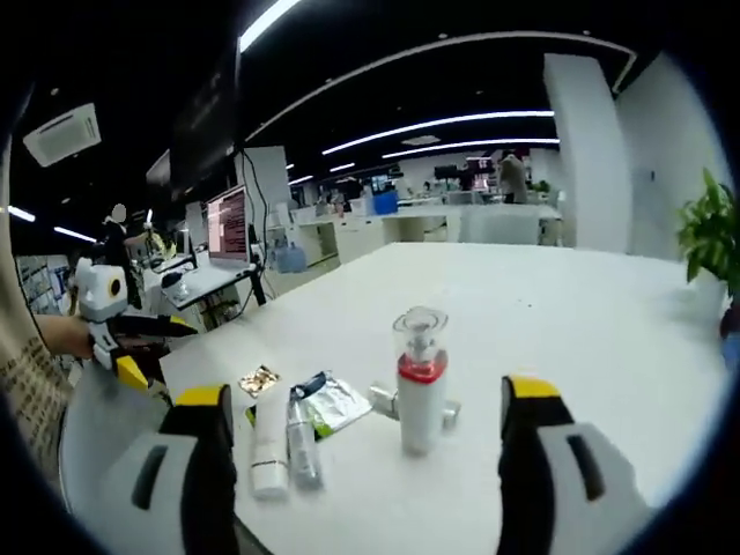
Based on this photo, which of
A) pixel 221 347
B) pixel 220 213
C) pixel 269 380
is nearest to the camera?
pixel 269 380

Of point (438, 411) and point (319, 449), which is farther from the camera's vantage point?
point (319, 449)

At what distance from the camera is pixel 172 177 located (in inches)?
26.51

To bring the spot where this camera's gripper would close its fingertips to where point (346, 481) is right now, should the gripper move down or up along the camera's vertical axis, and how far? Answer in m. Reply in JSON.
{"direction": "down", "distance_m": 0.165}

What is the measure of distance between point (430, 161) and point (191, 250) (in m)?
5.346

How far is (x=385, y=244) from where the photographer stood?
2.871m

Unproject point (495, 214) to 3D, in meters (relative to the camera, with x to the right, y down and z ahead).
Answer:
(0.654, -0.310, 1.081)

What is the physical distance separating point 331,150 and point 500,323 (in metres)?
5.587

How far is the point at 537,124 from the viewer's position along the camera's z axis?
3.492 meters

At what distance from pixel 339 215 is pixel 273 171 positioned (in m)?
2.179

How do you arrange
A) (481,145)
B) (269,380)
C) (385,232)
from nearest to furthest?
(269,380) < (385,232) < (481,145)

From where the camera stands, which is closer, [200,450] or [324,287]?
[200,450]

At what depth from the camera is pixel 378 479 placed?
188 mm

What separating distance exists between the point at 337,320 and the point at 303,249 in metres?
3.445

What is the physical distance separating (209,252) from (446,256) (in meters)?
0.930

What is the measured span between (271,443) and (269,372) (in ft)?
0.615

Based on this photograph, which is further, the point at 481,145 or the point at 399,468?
the point at 481,145

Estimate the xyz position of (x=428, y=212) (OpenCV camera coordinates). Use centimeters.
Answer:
(71.8, -73.6, 269.2)

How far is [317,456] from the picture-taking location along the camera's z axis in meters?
0.224

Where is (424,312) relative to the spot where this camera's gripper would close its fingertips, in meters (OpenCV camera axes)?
(0.036, -0.025, 0.065)

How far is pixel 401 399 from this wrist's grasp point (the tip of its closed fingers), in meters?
0.095

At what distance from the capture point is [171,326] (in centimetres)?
26.6

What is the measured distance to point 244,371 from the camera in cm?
39.6

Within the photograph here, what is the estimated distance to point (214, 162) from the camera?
472mm

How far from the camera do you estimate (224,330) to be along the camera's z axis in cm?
57.4

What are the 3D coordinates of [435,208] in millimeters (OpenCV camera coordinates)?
(865, -841, 2891)

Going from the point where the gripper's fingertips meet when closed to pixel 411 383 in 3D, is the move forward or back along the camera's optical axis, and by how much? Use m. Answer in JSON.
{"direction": "forward", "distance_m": 0.055}
